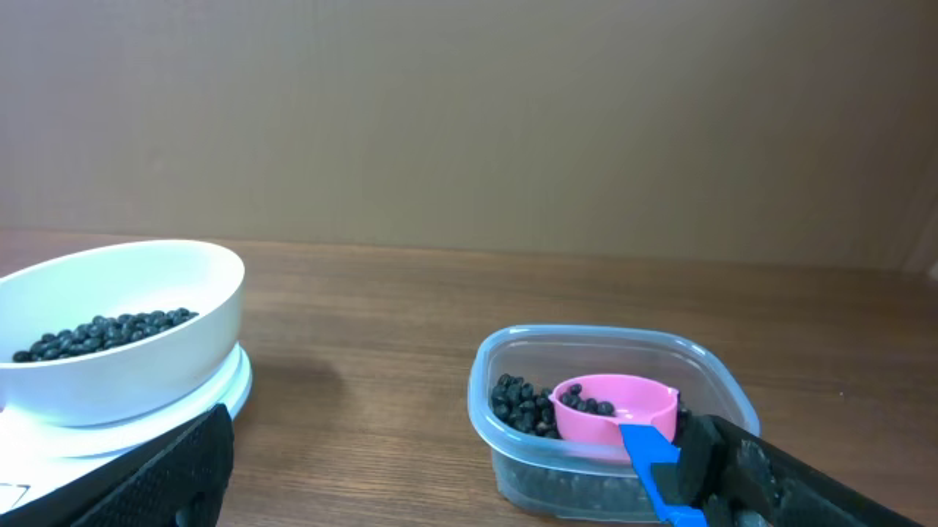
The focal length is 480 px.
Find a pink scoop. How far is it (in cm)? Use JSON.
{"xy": [642, 400], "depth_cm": 31.3}
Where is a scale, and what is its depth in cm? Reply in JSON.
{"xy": [50, 454], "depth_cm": 27.9}
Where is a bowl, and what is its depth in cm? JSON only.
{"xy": [95, 388], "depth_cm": 26.1}
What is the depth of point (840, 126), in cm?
54.7
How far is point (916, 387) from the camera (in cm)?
40.2
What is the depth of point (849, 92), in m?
0.53
